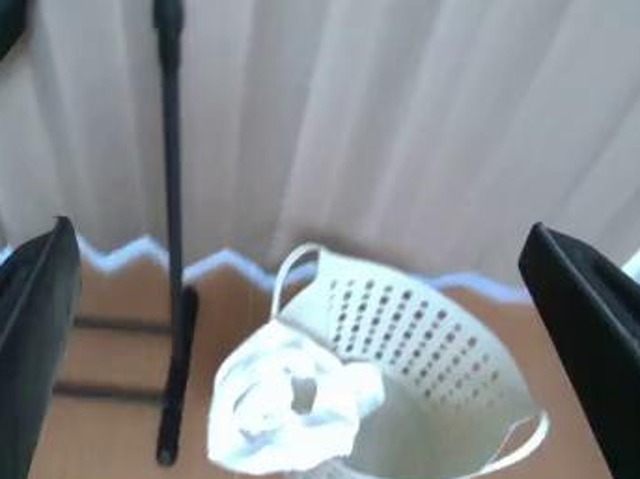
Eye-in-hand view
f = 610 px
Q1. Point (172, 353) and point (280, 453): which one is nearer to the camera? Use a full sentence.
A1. Of point (172, 353) and point (280, 453), the lower depth value goes to point (280, 453).

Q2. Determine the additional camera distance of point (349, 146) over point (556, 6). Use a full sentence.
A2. From the camera, point (349, 146) is more distant than point (556, 6) by 0.220 m.

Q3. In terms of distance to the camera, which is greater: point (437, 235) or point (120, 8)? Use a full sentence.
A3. Seen from the camera, of point (437, 235) and point (120, 8) the further one is point (437, 235).

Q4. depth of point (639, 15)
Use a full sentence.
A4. Point (639, 15) sits 0.970 m from the camera.

